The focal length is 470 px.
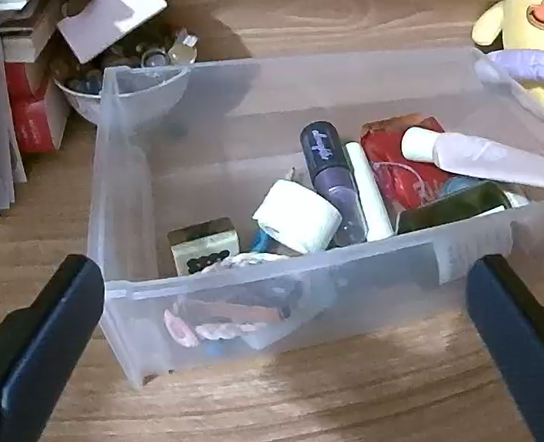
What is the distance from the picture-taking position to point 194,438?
193mm

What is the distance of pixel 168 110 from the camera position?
287 millimetres

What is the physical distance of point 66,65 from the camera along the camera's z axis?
0.972ft

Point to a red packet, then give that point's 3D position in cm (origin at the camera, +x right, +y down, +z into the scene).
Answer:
[398,164], at (7.9, -3.4, 28.9)

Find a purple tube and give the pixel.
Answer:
[329, 171]

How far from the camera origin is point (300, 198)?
0.773 feet

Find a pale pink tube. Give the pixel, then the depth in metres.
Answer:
(502, 160), 0.230 metres

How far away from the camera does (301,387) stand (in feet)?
0.700

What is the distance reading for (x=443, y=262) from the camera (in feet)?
0.649

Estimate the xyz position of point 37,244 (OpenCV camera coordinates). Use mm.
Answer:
(-143, 19, 265)

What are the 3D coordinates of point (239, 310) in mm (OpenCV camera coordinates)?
(-13, 35, 182)

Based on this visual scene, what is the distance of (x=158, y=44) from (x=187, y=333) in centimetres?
22.5

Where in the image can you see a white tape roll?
(296, 219)

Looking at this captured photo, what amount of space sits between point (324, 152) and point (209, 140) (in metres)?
0.078

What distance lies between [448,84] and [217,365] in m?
0.254

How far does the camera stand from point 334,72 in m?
0.294

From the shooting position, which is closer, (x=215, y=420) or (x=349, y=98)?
(x=215, y=420)

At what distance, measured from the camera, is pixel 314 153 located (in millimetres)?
292

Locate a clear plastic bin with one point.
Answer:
(133, 217)

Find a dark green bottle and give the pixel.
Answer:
(456, 210)

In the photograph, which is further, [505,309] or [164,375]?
[164,375]

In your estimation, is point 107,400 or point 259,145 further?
point 259,145

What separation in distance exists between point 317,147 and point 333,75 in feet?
0.165
